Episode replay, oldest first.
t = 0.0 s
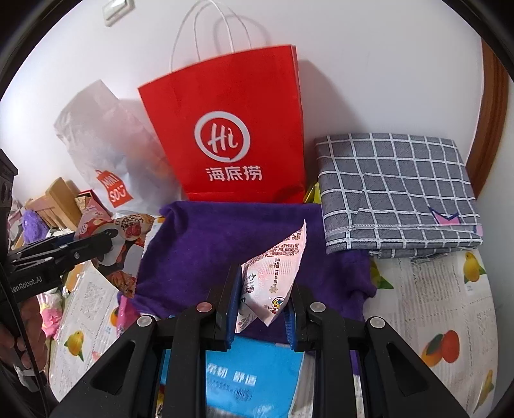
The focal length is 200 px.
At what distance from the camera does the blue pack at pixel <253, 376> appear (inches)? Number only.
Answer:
5.5
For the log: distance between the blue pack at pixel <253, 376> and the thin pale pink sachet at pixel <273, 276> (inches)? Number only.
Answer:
4.9
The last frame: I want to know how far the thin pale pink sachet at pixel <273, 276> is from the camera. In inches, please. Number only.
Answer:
3.7
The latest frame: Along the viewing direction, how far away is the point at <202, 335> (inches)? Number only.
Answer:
2.5
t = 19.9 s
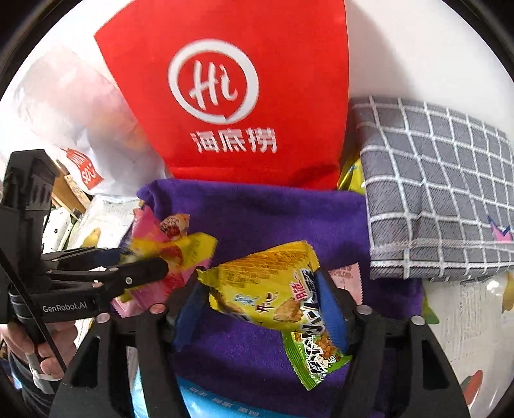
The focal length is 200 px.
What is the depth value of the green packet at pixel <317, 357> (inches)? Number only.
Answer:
4.5
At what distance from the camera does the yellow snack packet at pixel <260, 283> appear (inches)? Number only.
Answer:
3.8
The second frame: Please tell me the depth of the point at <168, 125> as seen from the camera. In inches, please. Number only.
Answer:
7.2
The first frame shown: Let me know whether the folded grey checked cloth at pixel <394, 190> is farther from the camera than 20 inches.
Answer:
No.
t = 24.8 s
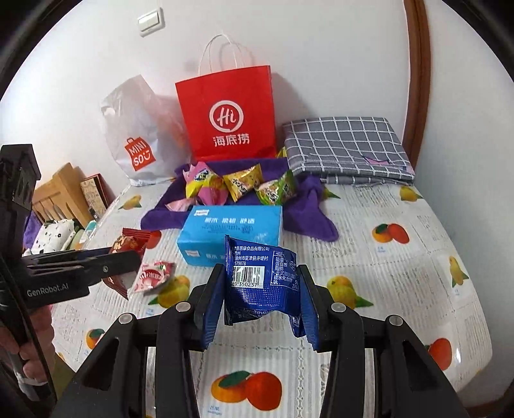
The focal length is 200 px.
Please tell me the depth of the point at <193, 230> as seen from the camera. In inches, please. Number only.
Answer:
11.4
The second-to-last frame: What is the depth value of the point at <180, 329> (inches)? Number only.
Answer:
2.5
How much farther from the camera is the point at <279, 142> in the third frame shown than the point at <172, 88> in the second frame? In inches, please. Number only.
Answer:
16.1
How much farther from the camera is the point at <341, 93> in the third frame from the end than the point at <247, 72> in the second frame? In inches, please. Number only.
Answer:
6.3
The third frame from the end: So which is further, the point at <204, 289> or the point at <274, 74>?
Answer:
point at <204, 289>
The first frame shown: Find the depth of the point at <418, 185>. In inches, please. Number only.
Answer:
10.5
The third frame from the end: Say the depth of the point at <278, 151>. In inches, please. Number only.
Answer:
10.5
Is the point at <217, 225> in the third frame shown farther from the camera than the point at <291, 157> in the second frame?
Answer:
Yes.
